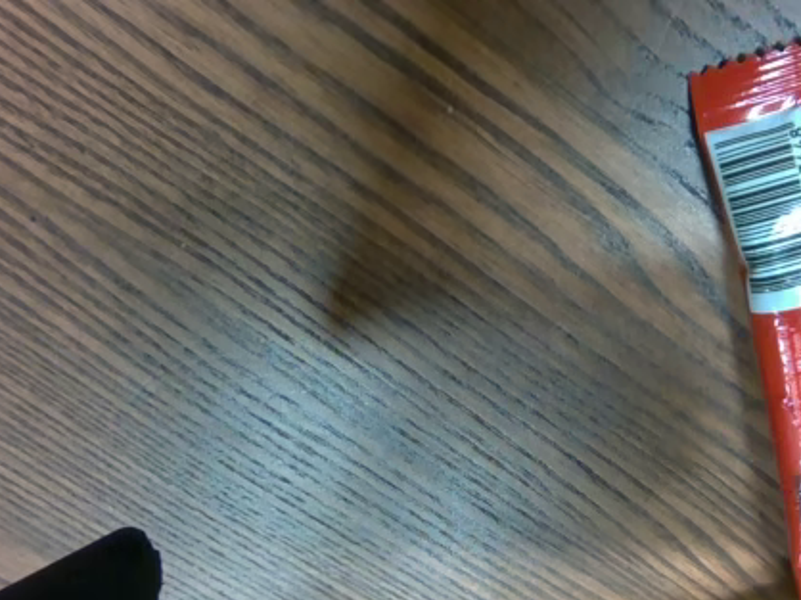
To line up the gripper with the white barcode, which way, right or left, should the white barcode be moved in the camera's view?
Left

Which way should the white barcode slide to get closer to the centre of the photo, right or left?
Left

